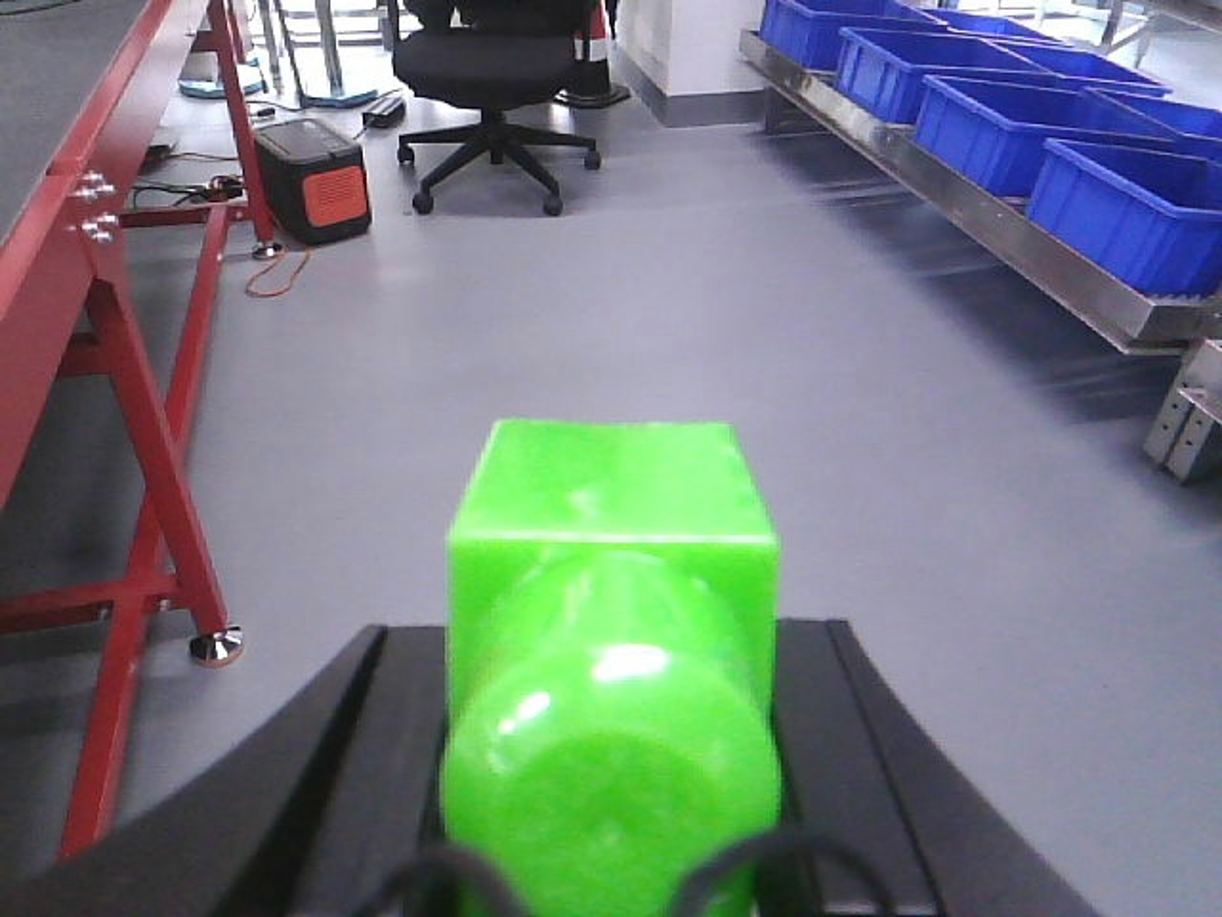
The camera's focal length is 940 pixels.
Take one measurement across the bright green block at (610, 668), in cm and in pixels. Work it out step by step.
Physical size ≈ 3.2 cm
Edges: (451, 668), (772, 668)
Size in pixels = 772 - 451 = 321 px
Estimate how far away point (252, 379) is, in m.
2.052
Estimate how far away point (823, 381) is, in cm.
208.3
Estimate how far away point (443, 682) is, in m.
0.102
